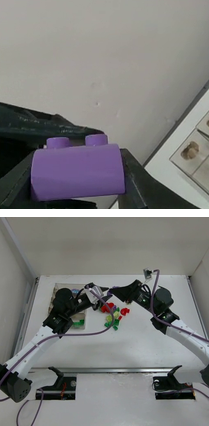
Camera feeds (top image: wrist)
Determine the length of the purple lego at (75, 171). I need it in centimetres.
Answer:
About 3.3 cm, I think.
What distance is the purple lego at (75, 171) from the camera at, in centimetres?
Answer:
That's 11.3 cm.
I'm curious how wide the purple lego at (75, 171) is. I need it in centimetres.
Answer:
1.9 cm wide.
